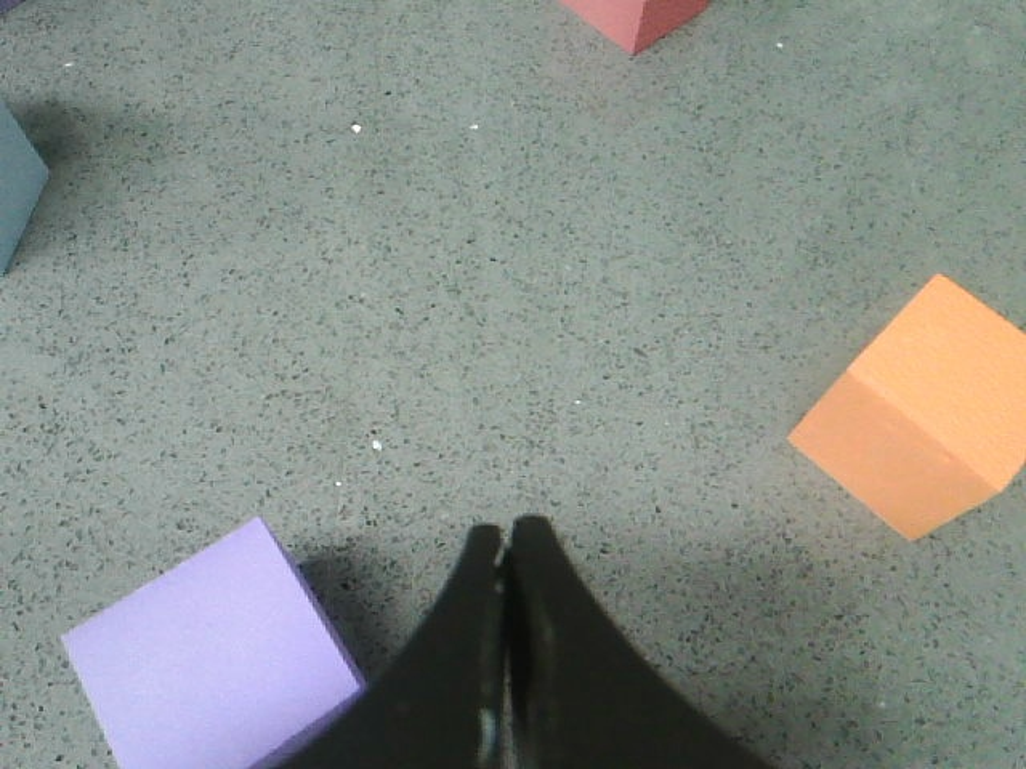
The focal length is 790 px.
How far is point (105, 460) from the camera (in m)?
0.306
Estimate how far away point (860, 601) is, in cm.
29.5
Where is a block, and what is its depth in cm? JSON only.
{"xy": [917, 428], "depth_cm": 26.3}
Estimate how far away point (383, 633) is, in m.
0.281
